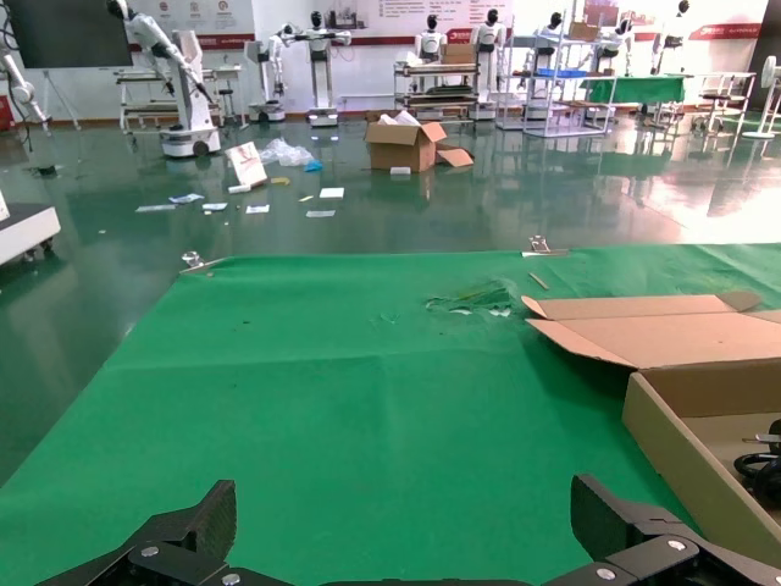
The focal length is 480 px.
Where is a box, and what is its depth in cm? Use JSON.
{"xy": [399, 145], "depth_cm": 393.6}
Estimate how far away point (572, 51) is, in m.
4.699
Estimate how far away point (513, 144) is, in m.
4.711
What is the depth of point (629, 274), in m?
0.755
